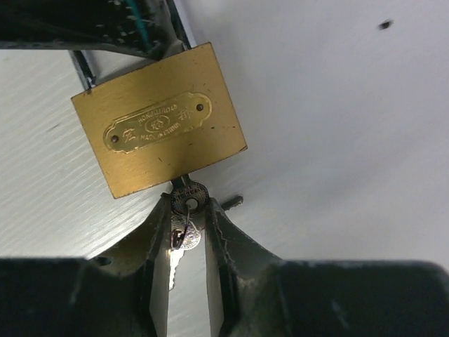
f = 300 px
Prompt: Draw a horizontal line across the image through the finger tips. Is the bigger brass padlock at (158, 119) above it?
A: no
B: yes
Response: B

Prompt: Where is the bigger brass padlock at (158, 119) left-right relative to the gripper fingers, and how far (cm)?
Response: left: 1.2 cm

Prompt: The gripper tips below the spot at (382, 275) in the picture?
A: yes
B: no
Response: B

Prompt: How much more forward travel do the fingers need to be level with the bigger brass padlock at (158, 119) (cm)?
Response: 1.4 cm

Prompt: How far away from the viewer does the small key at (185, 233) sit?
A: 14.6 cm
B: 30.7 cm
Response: A

